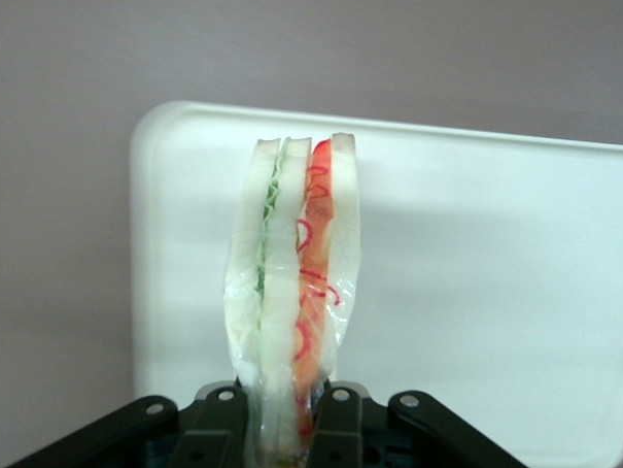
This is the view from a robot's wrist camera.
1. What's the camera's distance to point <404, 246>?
Estimated at 27.6 cm.
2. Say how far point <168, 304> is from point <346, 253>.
The distance is about 18.8 cm.
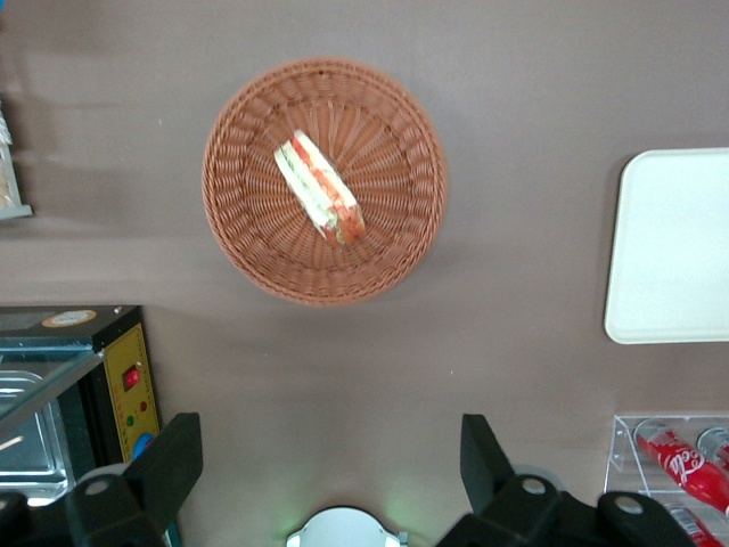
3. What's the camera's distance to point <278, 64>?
Estimated at 54.6 cm.
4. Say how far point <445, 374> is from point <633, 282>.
The distance is about 29.1 cm.
